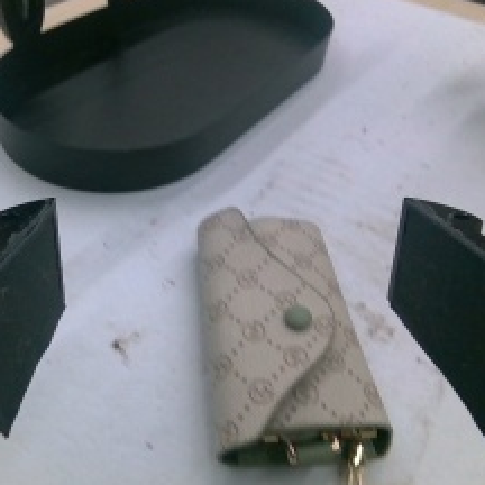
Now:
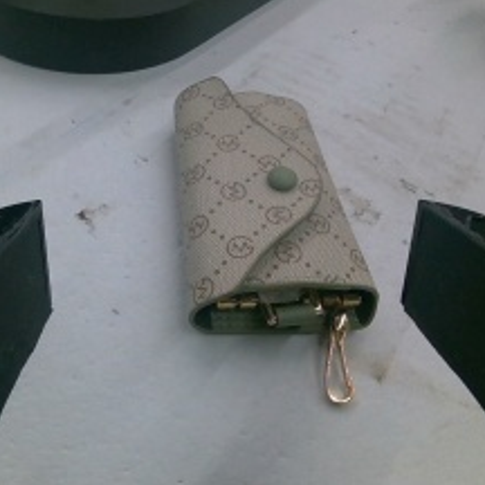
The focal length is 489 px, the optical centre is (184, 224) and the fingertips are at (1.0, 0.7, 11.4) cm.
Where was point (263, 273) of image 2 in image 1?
[282, 416]
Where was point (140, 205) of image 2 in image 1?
[168, 332]
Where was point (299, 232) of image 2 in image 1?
[315, 371]
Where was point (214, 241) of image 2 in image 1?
[237, 384]
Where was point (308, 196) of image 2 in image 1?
[322, 335]
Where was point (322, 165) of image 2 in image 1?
[335, 290]
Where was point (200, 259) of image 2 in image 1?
[225, 402]
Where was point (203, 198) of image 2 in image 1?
[226, 337]
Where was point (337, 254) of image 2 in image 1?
[352, 392]
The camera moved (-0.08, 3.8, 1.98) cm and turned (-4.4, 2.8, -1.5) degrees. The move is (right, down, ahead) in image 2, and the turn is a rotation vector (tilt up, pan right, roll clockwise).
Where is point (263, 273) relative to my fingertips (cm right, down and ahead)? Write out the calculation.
Match in image 1: (282, 416)
Lens distortion: small
With the camera's turn undone = (282, 416) rotated by (4.4, -2.8, 1.5) degrees = (251, 375)
Parallax in y = 375 - 273 = 102 px
Pixels from centre = 375 - 224 = 151 px
Depth = (focal length * move down - pixels from centre * move ahead) / parallax = (489 * 3.8 - 151 * 1.98) / 102 = (1858.2 - 298.98) / 102 = 1559.22 / 102 = 15.3 cm
Right of the camera = (x - centre x) * depth / focal length = (263 - 184) * 15.3 / 489 = 2.5 cm
Down from the camera = (y - centre y) * depth / focal length = (273 - 224) * 15.3 / 489 = 1.5 cm
From the fingertips = (right, down, depth) - fingertips = (2.5, 1.5, 15.3) - (1.0, 0.7, 11.4) = (1.5, 0.8, 3.9) cm
Between the fingers? no
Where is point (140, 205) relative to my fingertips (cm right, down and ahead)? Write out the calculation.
Match in image 1: (168, 332)
Lens distortion: small
With the camera's turn undone = (168, 332) rotated by (4.4, -2.8, 1.5) degrees = (142, 293)
Parallax in y = 293 - 205 = 88 px
Pixels from centre = 293 - 224 = 69 px
Depth = (focal length * move down - pixels from centre * move ahead) / parallax = (489 * 3.8 - 69 * 1.98) / 88 = (1858.2 - 136.62) / 88 = 1721.58 / 88 = 19.6 cm
Right of the camera = (x - centre x) * depth / focal length = (140 - 184) * 19.6 / 489 = -1.8 cm
Down from the camera = (y - centre y) * depth / focal length = (205 - 224) * 19.6 / 489 = -0.8 cm
From the fingertips = (right, down, depth) - fingertips = (-1.8, -0.8, 19.6) - (1.0, 0.7, 11.4) = (-2.8, -1.5, 8.2) cm
Between the fingers? no
